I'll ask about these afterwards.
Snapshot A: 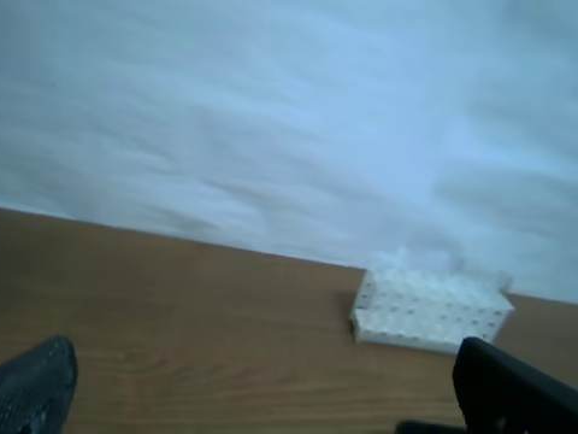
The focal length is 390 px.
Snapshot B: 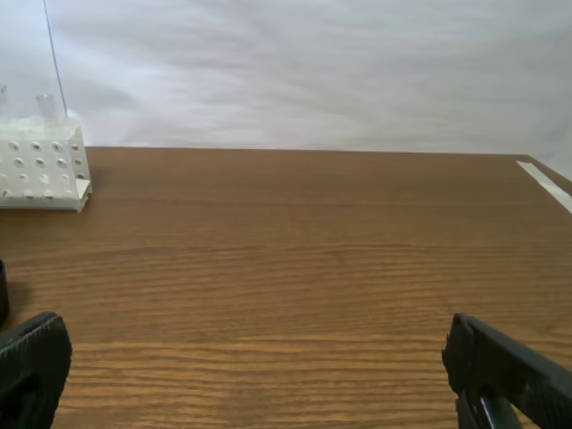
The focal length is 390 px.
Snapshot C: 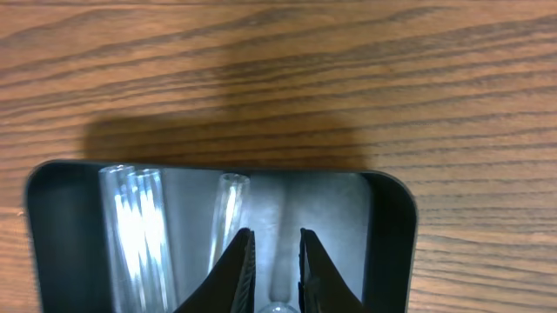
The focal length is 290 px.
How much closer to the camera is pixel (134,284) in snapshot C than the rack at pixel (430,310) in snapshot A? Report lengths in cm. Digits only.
32

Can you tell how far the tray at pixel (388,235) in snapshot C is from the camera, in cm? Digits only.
15

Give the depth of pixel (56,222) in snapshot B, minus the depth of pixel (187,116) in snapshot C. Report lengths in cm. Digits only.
24

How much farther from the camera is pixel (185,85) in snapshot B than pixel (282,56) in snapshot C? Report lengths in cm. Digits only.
40

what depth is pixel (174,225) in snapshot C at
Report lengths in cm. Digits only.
18

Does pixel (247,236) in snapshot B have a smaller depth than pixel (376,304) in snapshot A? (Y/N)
Y

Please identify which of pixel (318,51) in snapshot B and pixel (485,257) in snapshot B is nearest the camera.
pixel (485,257) in snapshot B

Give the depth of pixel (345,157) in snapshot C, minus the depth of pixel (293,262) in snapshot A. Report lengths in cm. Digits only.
-49

